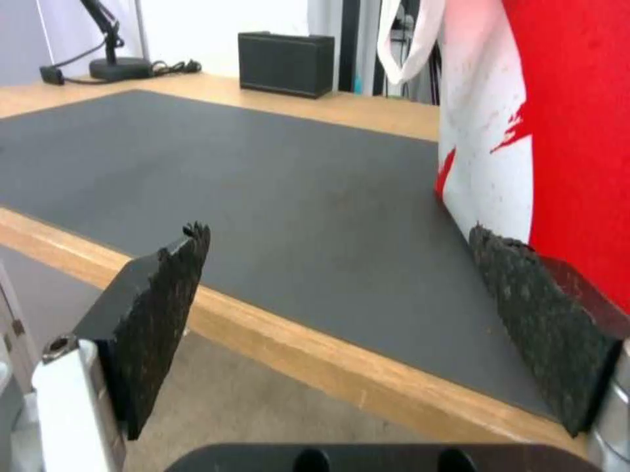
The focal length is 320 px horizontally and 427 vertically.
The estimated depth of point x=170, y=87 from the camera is 74.9 centimeters.
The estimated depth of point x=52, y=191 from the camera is 35.1 centimeters.
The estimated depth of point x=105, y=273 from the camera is 27.2 centimeters.
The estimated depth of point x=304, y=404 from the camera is 112.5 centimeters.
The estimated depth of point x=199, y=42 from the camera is 91.5 centimeters.
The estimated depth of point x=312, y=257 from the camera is 28.0 centimeters.
